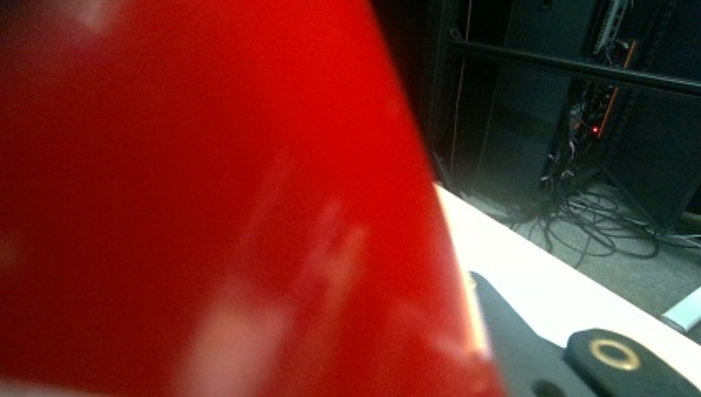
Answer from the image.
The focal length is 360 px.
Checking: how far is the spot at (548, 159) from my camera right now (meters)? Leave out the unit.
1.542
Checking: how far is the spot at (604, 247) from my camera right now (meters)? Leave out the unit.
1.492
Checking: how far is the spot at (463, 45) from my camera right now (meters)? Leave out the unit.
1.214
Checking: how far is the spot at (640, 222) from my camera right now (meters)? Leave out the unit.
1.610
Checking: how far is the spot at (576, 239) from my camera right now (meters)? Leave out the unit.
1.540
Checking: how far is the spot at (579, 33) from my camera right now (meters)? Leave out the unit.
1.189
